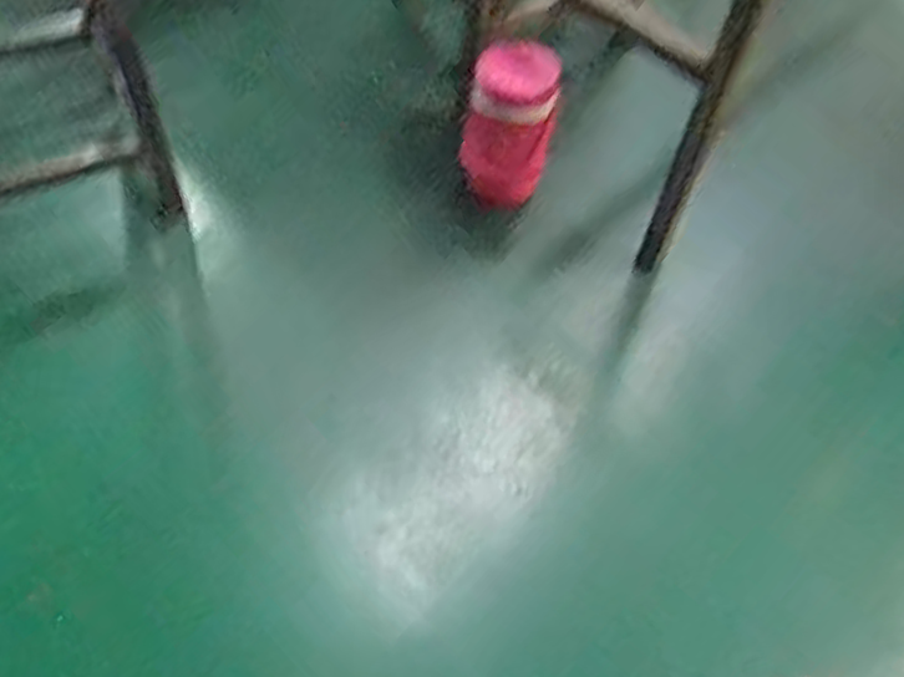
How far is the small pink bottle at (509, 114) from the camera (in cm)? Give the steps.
Edges: (526, 40), (493, 206)
Actual size ≈ 23.5 cm
Size in the image = √((526 - 493)² + (206 - 40)²) = 169 px
Focal length ≈ 880 px
Distance = focal length × actual size / size in the image = 880 × 23.5 / 169 = 122.4 cm
